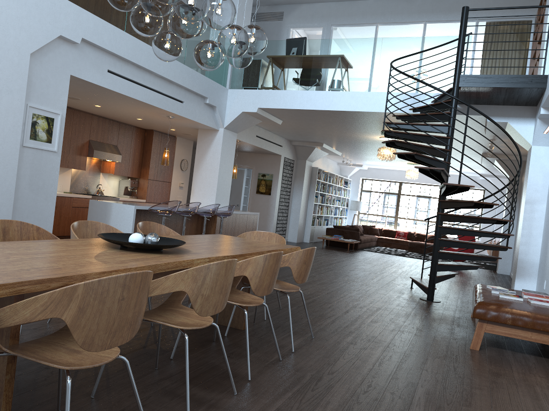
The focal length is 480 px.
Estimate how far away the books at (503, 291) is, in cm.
532.4
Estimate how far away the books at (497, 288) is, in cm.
563.8
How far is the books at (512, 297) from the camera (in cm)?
505.7
